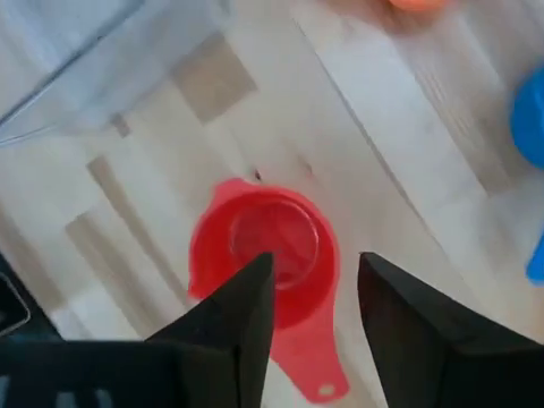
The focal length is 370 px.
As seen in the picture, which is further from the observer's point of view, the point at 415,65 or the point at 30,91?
the point at 30,91

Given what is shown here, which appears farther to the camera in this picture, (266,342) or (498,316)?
(498,316)

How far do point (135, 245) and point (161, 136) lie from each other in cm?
8.1

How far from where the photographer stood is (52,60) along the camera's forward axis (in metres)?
0.261

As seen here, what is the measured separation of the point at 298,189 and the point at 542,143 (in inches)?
5.55

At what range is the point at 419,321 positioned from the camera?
67mm

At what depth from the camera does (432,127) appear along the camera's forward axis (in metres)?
0.234

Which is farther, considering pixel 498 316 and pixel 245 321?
pixel 498 316

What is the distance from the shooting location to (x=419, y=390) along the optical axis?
0.223 feet

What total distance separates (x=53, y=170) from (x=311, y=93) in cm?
19.2

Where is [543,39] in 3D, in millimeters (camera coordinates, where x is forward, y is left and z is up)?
(219, -167, 101)

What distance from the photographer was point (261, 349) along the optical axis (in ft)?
0.266

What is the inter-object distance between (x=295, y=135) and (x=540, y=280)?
170mm

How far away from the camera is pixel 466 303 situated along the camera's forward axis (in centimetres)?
24.4

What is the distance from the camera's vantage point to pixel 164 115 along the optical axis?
0.255 m

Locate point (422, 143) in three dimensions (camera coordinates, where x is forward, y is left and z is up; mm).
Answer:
(236, -98, 39)

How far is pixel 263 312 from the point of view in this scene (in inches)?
3.16
